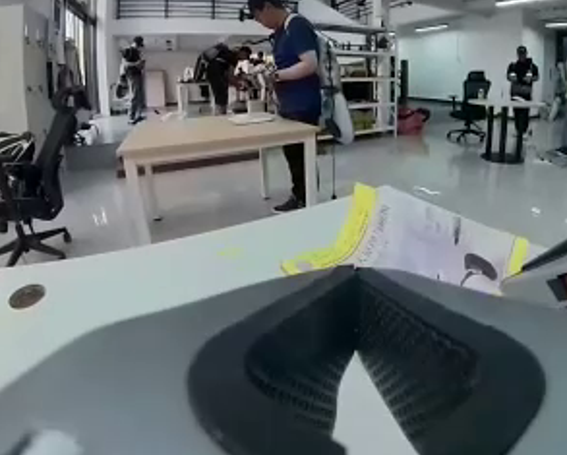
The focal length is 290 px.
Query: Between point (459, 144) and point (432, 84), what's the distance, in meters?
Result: 1.590 meters
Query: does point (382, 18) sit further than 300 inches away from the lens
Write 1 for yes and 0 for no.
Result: 0
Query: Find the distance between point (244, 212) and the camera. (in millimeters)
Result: 2402 millimeters
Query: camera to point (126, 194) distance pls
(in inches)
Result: 110.5 inches
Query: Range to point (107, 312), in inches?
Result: 14.6 inches
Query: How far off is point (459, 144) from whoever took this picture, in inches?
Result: 145.9 inches
